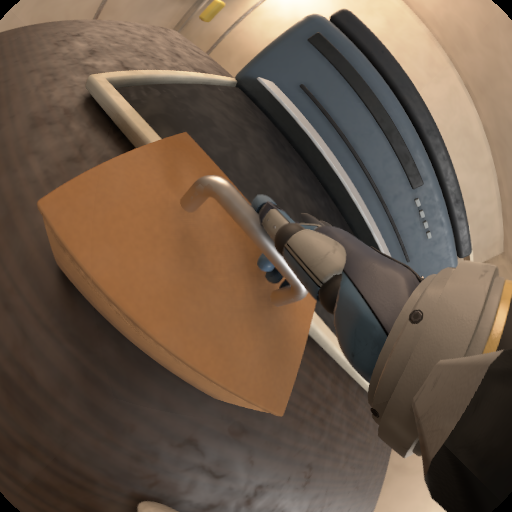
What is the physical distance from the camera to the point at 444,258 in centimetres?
63.3

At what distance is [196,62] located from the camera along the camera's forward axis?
0.490m

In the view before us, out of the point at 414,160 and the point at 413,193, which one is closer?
the point at 414,160

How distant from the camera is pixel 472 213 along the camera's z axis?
1577 mm

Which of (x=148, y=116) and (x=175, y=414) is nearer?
(x=175, y=414)

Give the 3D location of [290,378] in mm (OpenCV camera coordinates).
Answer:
(31, 110, 165)

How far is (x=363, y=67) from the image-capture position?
0.383 metres

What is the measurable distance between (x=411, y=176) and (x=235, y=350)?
0.733 meters

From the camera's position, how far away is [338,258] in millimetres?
80

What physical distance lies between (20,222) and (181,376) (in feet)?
0.763

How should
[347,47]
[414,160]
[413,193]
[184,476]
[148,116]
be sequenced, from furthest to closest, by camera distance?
[413,193], [414,160], [347,47], [148,116], [184,476]

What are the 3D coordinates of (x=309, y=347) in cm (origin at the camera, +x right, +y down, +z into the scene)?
(10.1, 17.2, 36.1)

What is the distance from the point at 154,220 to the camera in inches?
5.15

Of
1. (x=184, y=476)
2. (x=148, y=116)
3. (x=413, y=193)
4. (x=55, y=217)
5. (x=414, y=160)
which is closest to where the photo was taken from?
(x=55, y=217)

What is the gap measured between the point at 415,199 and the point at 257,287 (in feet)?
2.327

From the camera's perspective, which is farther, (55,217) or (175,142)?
(175,142)

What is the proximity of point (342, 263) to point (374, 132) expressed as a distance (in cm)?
66.7

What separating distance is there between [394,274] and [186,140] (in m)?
0.206

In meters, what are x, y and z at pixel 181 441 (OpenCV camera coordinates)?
(-0.081, 0.201, 0.154)

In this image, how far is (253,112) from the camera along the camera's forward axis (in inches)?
21.43

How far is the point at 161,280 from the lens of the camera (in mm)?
121

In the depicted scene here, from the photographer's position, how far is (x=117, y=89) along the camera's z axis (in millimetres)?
219

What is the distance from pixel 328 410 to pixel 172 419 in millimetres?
329
